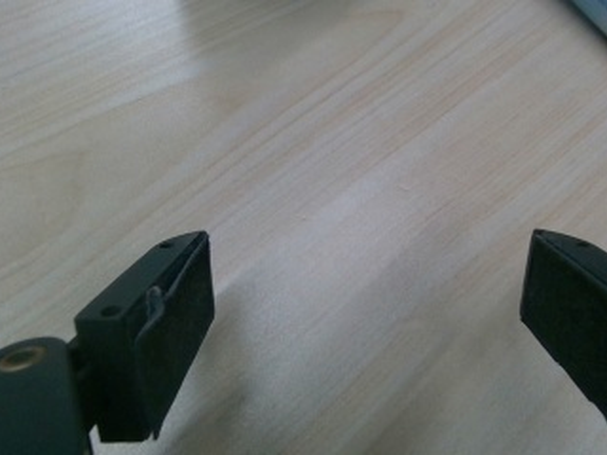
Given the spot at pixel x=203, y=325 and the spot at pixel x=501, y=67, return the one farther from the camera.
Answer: the spot at pixel x=501, y=67
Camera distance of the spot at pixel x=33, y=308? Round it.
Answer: 12 cm
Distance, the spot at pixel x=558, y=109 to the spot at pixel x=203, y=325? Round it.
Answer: 15 cm
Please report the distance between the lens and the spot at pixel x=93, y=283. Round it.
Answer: 12 cm
